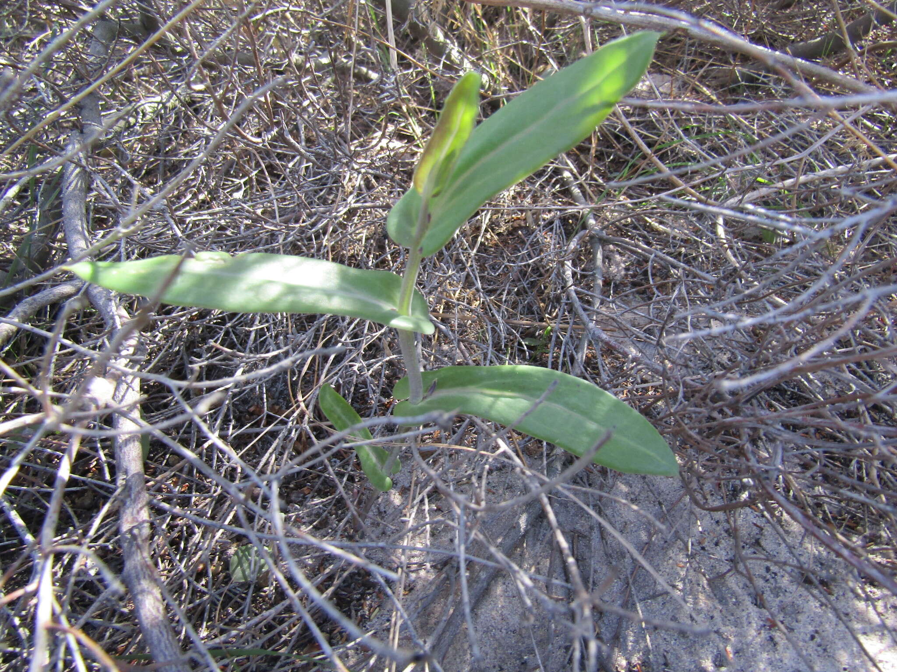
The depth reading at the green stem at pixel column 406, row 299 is 8 inches.
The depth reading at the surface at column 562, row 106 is 7 inches.
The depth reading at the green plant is 7 inches.
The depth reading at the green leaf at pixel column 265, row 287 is 7 inches.
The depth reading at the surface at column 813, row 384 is 10 inches.
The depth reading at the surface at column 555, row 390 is 8 inches.
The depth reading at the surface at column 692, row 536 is 10 inches.
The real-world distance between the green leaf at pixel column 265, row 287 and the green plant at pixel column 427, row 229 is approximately 2 inches.
